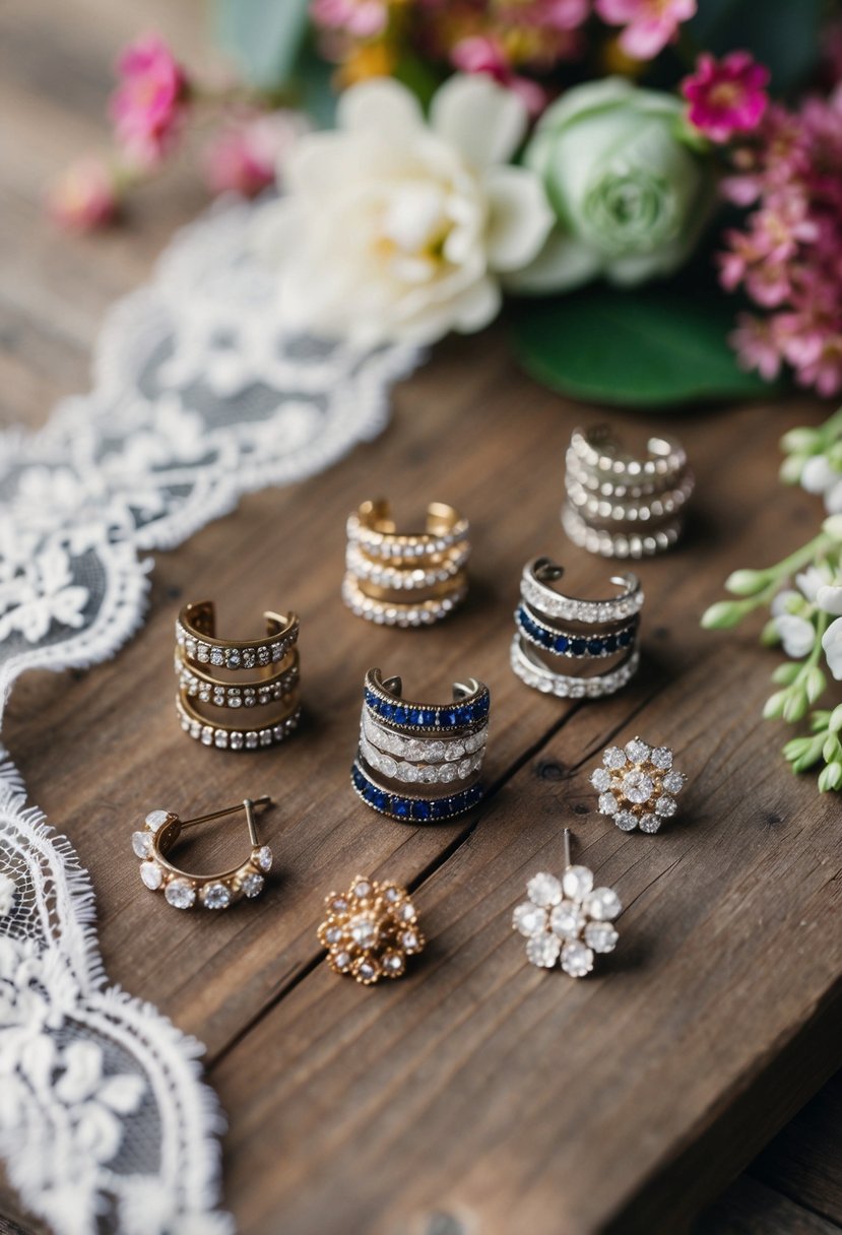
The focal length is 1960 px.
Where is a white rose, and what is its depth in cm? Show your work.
Location: (405, 212)
Opposite edges: (286, 312), (526, 116)
Span in the image = √((526 - 286)² + (312 - 116)²) = 310 px
True span ≈ 4.1 cm
Distance from the camera = focal length · true span / span in the image = 1960 · 4.1 / 310 = 25.9 cm
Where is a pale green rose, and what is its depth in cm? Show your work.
Location: (617, 187)
Opposite edges: (594, 278), (636, 87)
Span in the image = √((636 - 594)² + (278 - 87)²) = 196 px
True span ≈ 2.5 cm
Distance from the camera = focal length · true span / span in the image = 1960 · 2.5 / 196 = 25.0 cm
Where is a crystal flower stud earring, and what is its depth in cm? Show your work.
Location: (567, 918)
Opposite edges: (566, 972), (569, 829)
Span in the image = √((569 - 566)² + (972 - 829)²) = 143 px
True span ≈ 1.5 cm
Distance from the camera = focal length · true span / span in the image = 1960 · 1.5 / 143 = 20.6 cm
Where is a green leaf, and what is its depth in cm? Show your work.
Location: (632, 346)
Opposite edges: (514, 333), (766, 383)
Span in the image = √((766 - 514)² + (383 - 333)²) = 257 px
True span ≈ 3.5 cm
Distance from the camera = focal length · true span / span in the image = 1960 · 3.5 / 257 = 26.7 cm
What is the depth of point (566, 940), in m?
0.206
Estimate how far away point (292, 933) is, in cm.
21.0
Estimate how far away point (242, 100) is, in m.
0.294
